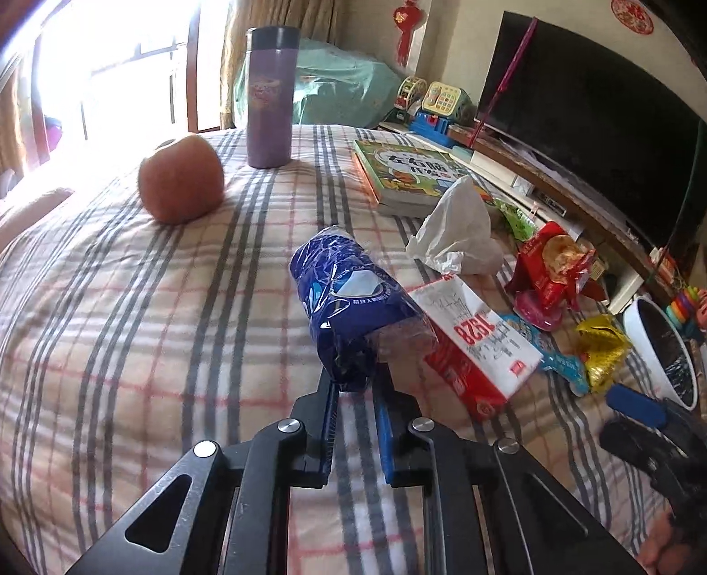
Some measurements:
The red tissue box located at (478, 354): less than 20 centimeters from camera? Yep
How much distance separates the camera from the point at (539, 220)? About 93.1 centimeters
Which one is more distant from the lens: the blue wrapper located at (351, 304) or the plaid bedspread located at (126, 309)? The plaid bedspread
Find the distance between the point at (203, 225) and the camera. About 23.2 centimeters
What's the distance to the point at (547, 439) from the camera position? About 13.1 centimeters
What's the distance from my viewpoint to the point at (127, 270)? About 17.8 centimeters
